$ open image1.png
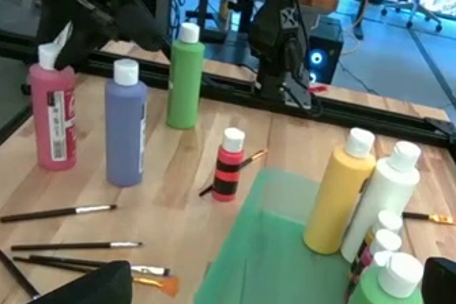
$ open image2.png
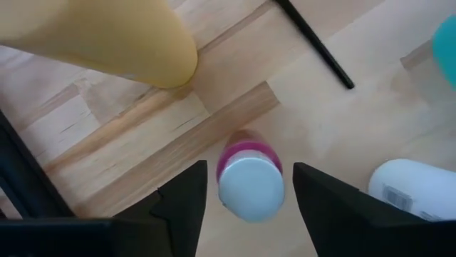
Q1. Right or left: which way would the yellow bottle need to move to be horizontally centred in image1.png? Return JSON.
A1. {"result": "left"}

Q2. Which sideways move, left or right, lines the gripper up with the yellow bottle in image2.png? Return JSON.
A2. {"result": "left"}

